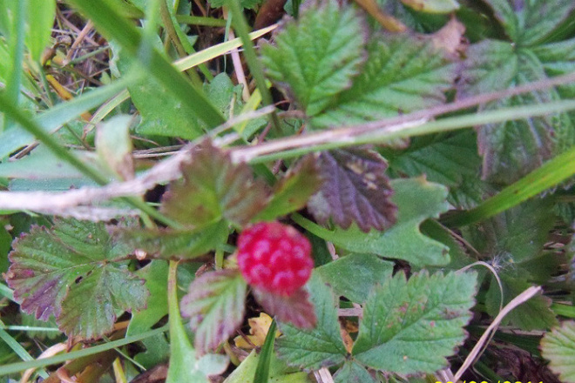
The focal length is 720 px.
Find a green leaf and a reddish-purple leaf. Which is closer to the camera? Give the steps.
Green leaf: pixel (403, 229), depth ≈ 14.5 cm
Reddish-purple leaf: pixel (74, 278), depth ≈ 16.6 cm
Compare the depths: 14.5 < 16.6
Answer: green leaf
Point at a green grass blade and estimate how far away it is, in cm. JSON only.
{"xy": [217, 50], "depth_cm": 16.8}
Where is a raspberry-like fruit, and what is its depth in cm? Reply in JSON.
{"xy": [274, 258], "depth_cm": 11.7}
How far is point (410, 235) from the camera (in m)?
0.14
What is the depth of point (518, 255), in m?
0.16
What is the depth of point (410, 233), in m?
0.14
